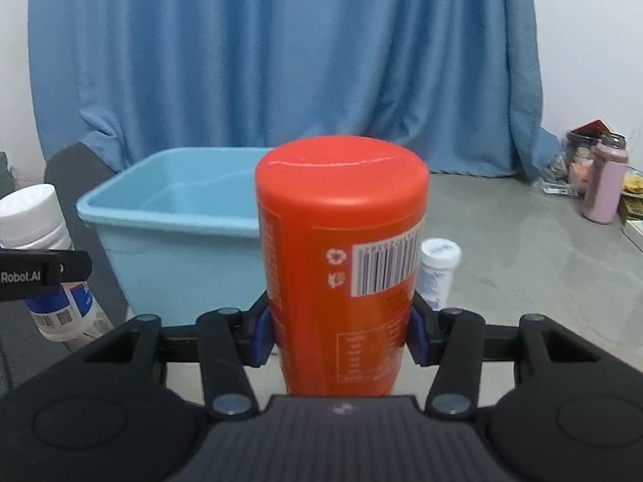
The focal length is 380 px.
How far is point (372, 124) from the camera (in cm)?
87.7
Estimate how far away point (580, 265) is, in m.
0.522
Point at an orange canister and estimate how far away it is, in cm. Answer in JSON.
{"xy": [341, 205], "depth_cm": 7.6}
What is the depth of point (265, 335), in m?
0.104
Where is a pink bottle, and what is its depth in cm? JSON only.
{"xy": [601, 201], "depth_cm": 64.1}
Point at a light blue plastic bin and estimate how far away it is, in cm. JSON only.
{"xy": [177, 225], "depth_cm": 28.2}
